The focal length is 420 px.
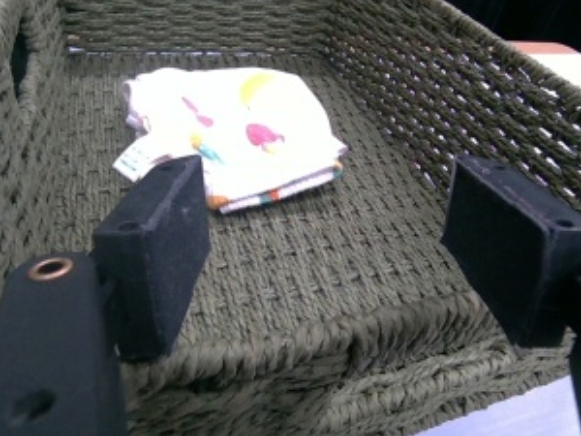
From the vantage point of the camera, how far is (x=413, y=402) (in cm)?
14.5

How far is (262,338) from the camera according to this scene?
0.289ft

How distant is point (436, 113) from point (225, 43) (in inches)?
8.88

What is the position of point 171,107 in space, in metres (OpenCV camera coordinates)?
(-0.082, -0.076, 0.293)

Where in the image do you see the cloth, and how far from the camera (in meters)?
(235,128), 0.302 meters

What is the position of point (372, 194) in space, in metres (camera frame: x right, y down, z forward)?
(0.059, -0.017, 0.300)

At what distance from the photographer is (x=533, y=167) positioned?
0.754 ft

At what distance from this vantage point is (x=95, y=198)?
26.0 centimetres

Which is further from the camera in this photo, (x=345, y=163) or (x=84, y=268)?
(x=345, y=163)

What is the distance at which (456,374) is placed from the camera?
14.5cm

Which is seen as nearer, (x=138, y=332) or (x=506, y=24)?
(x=138, y=332)

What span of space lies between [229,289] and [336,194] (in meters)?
0.11

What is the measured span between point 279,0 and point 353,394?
37.5cm

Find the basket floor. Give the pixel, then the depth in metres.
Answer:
(303,262), 0.247 metres

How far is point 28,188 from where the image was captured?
181 millimetres

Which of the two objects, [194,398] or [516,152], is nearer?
[194,398]

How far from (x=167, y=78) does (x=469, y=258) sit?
27.5 centimetres

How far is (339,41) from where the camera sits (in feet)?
1.37

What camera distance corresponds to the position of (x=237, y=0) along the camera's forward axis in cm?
38.8
